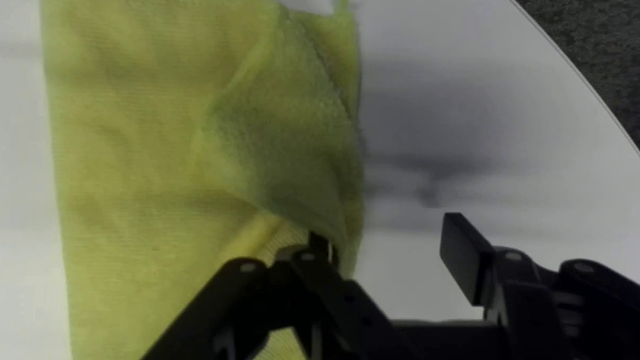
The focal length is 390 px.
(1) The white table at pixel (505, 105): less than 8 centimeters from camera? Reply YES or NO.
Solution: NO
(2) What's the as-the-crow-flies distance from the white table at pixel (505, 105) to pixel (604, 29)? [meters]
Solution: approximately 1.049 meters
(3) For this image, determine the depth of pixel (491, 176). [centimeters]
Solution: approximately 19.5 centimeters
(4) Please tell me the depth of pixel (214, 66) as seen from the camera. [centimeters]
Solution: approximately 16.4 centimeters
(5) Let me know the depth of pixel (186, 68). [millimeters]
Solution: approximately 163 millimeters
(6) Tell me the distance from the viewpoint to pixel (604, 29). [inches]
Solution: approximately 38.0 inches
